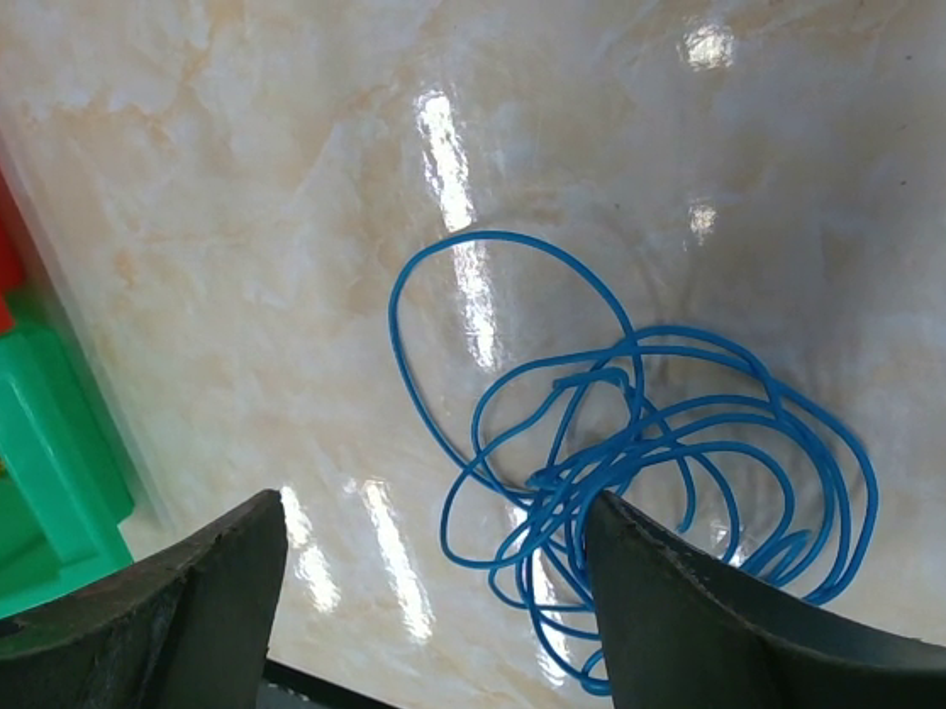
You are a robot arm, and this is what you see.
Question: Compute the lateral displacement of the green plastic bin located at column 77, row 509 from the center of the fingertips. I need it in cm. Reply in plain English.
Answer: Taken left-right from the claw, the green plastic bin located at column 77, row 509 is located 15.8 cm left.

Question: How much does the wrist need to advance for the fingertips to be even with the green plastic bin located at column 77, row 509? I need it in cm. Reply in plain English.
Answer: To be level with the green plastic bin located at column 77, row 509, the gripper must still advance 7.1 cm.

